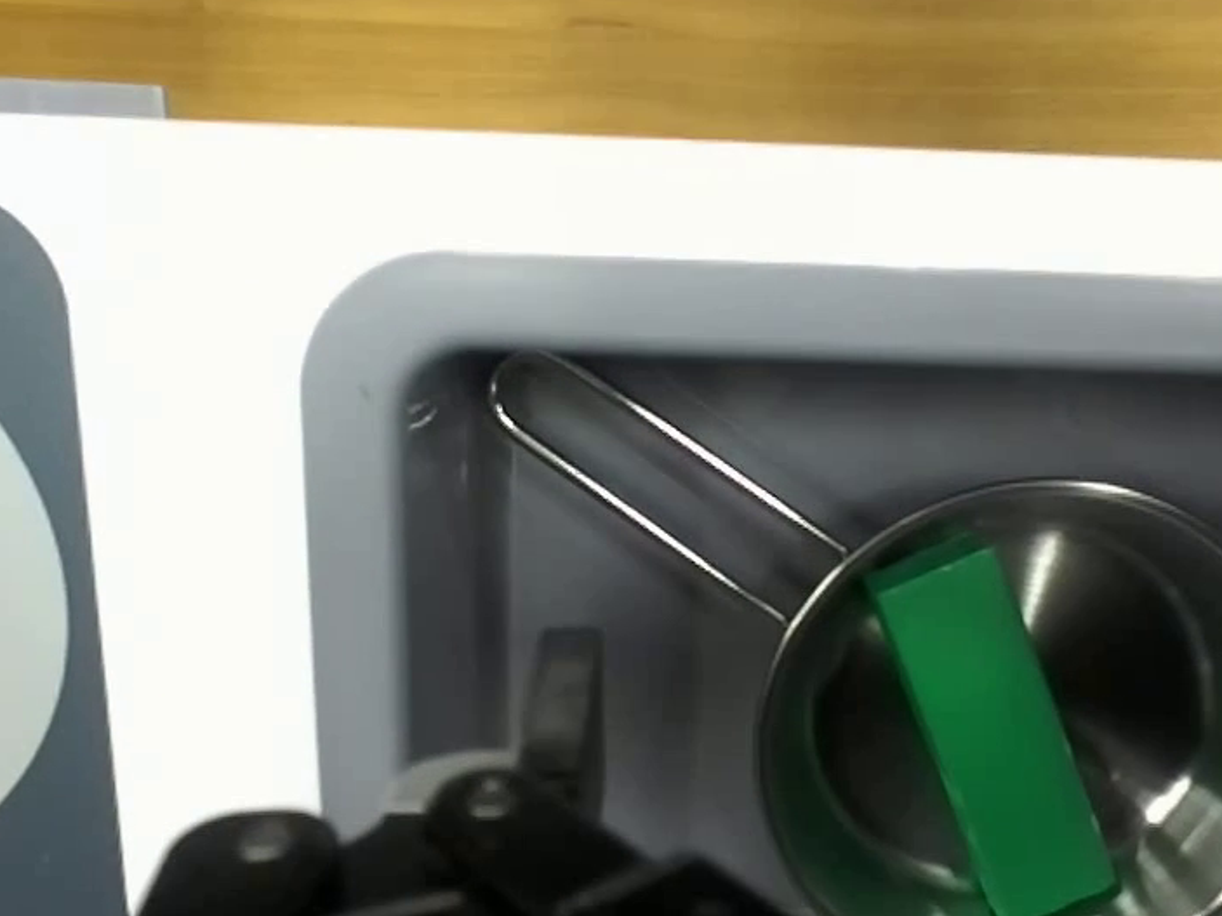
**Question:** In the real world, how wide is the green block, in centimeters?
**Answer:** 3.0 cm

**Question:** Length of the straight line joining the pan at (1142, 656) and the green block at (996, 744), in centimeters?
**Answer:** 4.1 cm

